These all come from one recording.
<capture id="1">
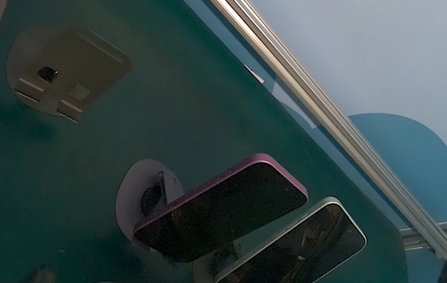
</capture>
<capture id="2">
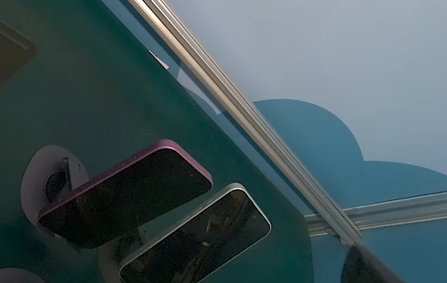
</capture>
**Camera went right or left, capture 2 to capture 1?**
left

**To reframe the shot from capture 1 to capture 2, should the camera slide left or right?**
right

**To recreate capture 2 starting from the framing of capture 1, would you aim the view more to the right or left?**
right

